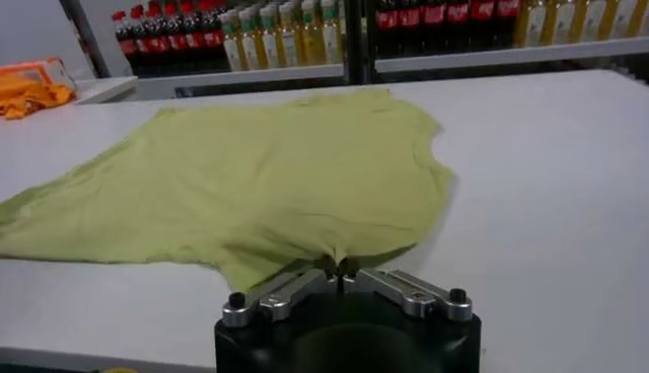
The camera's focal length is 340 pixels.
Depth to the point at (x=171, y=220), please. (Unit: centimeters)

36.5 cm

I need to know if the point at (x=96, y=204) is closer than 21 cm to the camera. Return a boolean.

false

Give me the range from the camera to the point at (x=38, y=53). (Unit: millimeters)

1911 mm

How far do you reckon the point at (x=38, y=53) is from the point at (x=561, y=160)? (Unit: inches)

101.3 in

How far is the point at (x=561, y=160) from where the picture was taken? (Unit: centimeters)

38.1 cm

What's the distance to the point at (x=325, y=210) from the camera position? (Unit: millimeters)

345 mm

